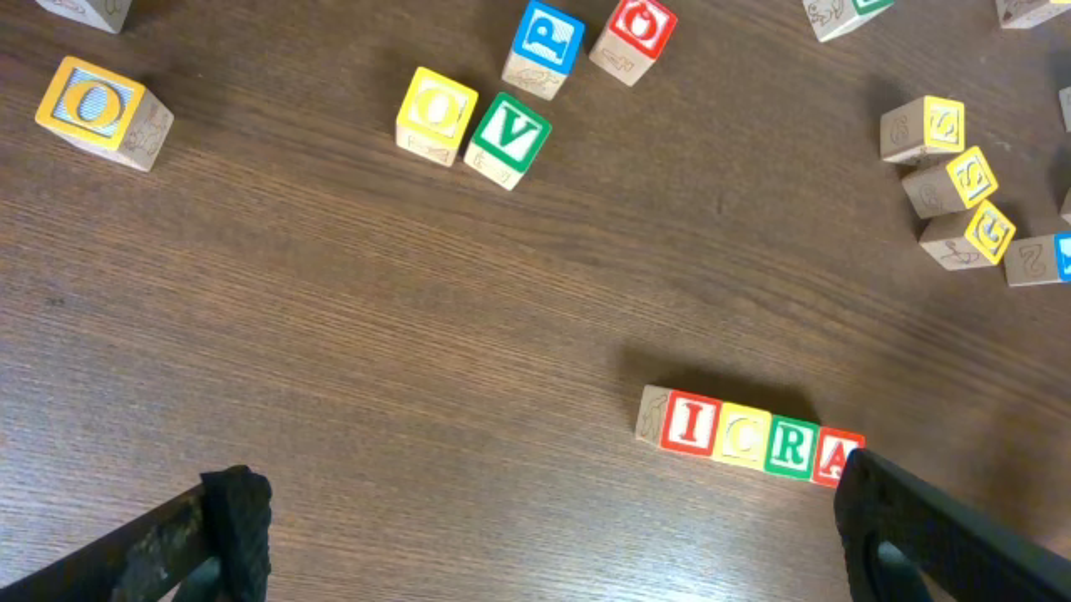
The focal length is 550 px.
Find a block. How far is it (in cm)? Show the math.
Location: (97, 109)
Opposite edges: (90, 151), (122, 77)
Size in pixels = √((122 − 90)² + (151 − 77)²) = 81 px
True size ≈ 3.3 cm
Distance = focal length × true size ÷ size in pixels = 550 × 3.3 ÷ 81 = 22.4 cm
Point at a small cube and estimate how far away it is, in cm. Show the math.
Location: (924, 132)
Opposite edges: (922, 97), (922, 156)
Size in pixels = 156 − 97 = 59 px
True size ≈ 3.4 cm
Distance = focal length × true size ÷ size in pixels = 550 × 3.4 ÷ 59 = 31.7 cm
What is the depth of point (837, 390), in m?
0.33
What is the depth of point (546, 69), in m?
0.27
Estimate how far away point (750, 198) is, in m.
0.32
